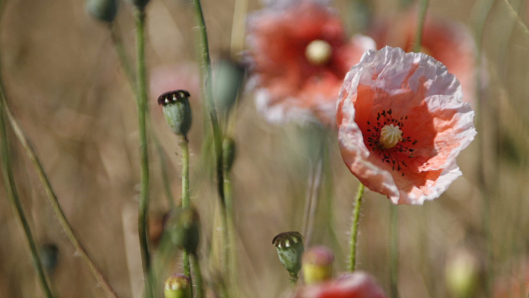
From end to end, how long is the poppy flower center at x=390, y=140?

2.4 cm

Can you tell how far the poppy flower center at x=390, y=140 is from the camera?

23.2 cm

